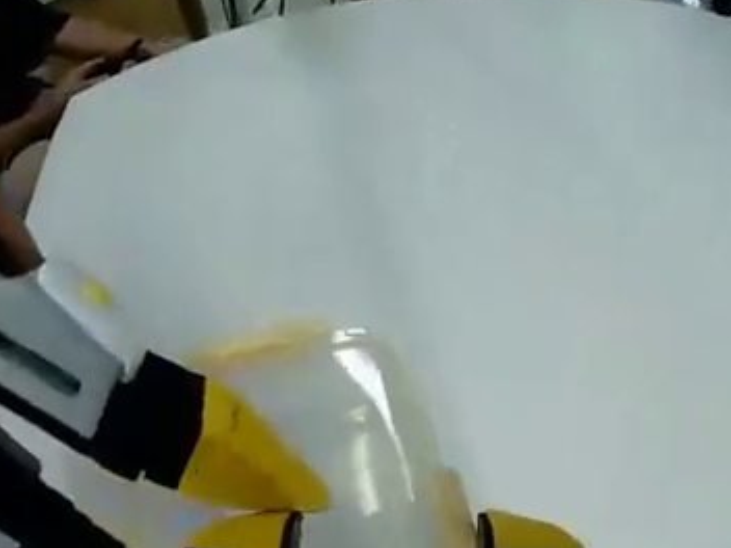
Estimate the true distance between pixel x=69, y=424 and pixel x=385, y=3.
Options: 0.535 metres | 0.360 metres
0.535 metres
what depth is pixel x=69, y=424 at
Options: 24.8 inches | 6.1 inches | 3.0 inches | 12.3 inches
3.0 inches
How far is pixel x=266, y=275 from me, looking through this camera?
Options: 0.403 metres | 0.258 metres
0.258 metres
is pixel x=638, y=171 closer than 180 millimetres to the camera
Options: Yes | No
No
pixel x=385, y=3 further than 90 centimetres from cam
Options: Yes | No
No
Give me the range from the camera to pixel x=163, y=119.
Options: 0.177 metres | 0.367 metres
0.367 metres
